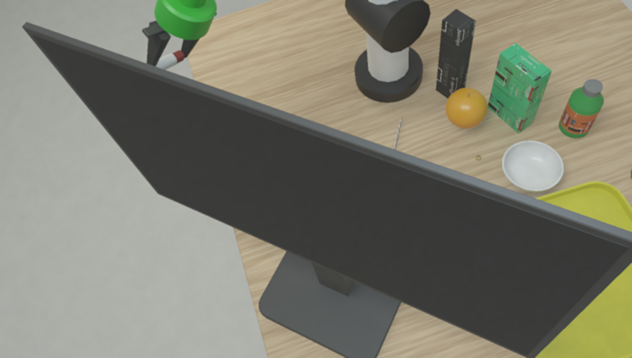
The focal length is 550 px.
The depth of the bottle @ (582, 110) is 95.0 cm.
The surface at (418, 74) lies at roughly 109.8 cm from the camera.
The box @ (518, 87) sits 95.8 cm from the camera.
